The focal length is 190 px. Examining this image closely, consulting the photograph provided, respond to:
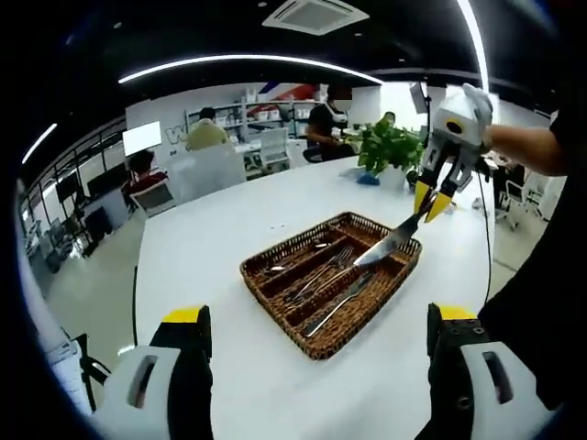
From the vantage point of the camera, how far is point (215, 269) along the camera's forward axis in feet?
1.440

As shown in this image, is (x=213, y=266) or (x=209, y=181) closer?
(x=213, y=266)

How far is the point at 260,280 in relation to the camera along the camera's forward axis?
400mm

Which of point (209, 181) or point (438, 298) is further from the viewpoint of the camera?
point (209, 181)

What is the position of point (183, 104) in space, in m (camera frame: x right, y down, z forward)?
(-3.146, -2.996, 3.270)

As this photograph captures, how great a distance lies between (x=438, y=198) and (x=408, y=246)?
24.2cm

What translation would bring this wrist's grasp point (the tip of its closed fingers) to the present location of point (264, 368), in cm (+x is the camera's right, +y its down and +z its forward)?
(-7.1, 17.2, 11.2)

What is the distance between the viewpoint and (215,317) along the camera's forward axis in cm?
31.6

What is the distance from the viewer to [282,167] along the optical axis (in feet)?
9.421

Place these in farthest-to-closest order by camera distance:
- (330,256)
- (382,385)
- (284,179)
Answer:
(284,179)
(330,256)
(382,385)

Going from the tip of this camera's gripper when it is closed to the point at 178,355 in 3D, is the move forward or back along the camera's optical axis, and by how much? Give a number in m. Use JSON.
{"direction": "back", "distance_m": 0.071}

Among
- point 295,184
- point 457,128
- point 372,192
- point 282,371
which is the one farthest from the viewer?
point 295,184

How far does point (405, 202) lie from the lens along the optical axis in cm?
73.5

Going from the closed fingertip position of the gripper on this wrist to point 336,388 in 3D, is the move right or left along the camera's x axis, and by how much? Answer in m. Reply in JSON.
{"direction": "right", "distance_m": 0.038}

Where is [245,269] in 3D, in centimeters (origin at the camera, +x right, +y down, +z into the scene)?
(-14.2, 9.3, 39.2)

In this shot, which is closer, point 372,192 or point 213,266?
point 213,266

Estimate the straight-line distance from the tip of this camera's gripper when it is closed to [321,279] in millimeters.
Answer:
285

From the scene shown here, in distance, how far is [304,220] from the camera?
0.638m

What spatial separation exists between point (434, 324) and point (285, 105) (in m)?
4.035

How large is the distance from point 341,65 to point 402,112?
2.116 metres

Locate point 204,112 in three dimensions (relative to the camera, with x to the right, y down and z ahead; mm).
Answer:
(-1258, -1326, 1717)

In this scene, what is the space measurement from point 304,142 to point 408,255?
2.966 m

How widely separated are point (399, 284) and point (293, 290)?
0.220 meters

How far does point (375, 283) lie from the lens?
377 millimetres

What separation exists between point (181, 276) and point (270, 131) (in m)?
2.509

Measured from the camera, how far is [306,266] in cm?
40.6

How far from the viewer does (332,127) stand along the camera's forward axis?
5.015 ft
